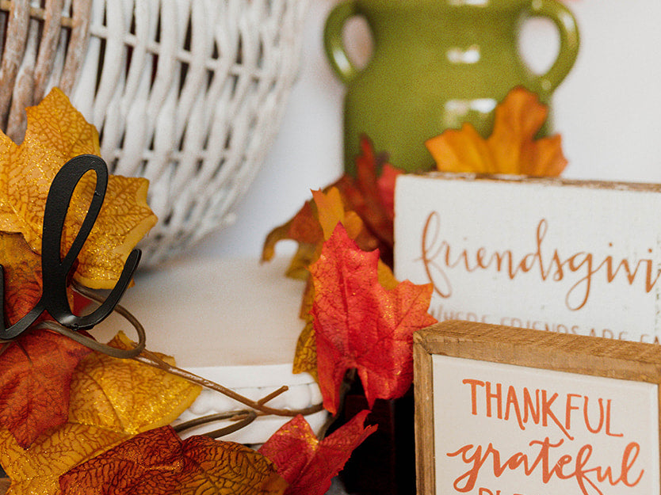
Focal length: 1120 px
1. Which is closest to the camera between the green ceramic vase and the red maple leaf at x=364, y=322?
the red maple leaf
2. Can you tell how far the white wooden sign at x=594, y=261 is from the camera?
55.2 cm
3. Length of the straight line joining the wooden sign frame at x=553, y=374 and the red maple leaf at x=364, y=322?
9.3 cm
